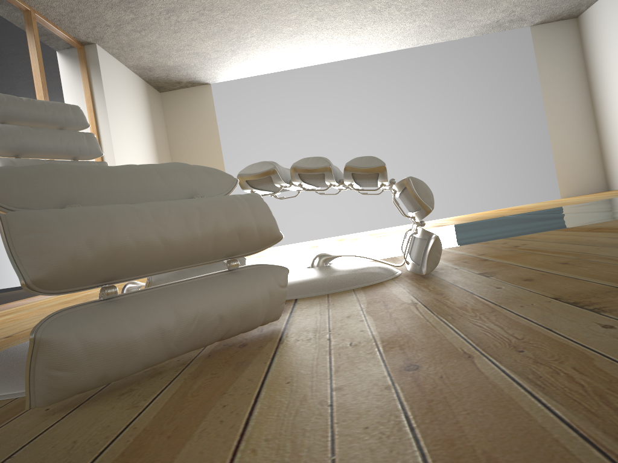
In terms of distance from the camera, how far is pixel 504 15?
22.4 ft

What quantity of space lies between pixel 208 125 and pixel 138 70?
4.35 feet

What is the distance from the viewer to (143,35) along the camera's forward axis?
219 inches

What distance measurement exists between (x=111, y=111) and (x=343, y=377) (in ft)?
18.2

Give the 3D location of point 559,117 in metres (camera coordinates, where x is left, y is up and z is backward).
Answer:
(-3.49, 1.37, -7.44)

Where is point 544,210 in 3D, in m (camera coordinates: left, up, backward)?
(-2.03, 0.04, -4.62)

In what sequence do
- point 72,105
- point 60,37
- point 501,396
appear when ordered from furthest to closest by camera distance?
point 60,37, point 72,105, point 501,396

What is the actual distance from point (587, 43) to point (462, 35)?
1.68 metres

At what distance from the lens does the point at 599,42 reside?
700 centimetres

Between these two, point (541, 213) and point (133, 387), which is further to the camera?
point (541, 213)

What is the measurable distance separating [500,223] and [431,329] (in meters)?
3.12

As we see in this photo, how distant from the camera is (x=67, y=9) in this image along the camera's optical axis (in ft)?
15.5

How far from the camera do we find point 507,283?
1242 mm

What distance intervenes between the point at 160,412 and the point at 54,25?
518 centimetres

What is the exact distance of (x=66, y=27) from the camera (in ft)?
16.6

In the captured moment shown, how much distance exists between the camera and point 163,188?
108 centimetres

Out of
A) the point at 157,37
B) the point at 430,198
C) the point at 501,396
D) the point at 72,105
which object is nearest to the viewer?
the point at 501,396

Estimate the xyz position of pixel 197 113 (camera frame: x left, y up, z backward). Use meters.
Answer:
(1.60, 1.46, -7.63)

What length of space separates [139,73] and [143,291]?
635 cm

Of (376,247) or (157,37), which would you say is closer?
(376,247)

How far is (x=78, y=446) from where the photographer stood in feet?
2.03

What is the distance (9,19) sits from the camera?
422 cm
